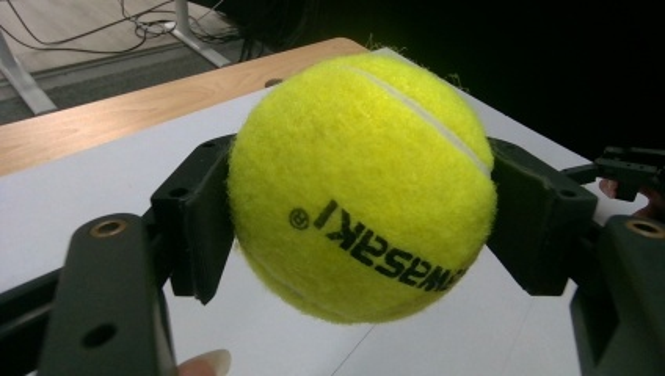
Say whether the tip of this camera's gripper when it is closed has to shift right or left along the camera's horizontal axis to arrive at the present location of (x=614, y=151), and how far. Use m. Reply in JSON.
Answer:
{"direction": "right", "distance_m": 0.303}

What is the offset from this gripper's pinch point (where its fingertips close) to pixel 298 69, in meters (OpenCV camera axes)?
(-0.061, -0.193, 0.459)

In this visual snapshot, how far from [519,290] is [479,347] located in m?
0.082

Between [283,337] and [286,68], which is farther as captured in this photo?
[286,68]

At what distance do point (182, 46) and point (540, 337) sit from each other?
6.928 ft

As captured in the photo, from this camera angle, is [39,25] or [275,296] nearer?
[275,296]

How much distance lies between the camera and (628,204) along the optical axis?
456 millimetres

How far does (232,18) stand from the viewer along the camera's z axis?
2.106m

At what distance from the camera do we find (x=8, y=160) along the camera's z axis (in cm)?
32.2

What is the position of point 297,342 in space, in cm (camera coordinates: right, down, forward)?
(-2.5, 10.9, 24.0)

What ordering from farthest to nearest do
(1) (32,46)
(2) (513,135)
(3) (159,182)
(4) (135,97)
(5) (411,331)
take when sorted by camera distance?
(1) (32,46) → (2) (513,135) → (4) (135,97) → (3) (159,182) → (5) (411,331)

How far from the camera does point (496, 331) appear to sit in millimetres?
281

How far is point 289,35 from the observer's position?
68.78 inches

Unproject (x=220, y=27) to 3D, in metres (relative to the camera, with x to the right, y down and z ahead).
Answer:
(-0.707, -1.014, 2.133)

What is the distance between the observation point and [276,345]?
0.235m

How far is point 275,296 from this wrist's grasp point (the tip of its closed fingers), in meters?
0.182

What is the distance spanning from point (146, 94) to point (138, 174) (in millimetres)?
171

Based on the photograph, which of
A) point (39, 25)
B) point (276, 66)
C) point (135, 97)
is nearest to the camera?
point (135, 97)

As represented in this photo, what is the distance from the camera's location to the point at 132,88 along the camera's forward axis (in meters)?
1.542

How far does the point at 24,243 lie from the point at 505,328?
15.09 inches

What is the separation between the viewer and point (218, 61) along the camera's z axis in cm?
180.9

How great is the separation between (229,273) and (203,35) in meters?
2.117

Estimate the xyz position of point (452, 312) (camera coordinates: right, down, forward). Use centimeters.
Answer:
(10.0, 10.4, 28.4)

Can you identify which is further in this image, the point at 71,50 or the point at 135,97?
the point at 71,50

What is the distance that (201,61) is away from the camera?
182.2 cm

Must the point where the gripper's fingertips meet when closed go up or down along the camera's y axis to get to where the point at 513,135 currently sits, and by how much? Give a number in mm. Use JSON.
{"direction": "up", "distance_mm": 76}

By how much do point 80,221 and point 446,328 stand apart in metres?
0.306
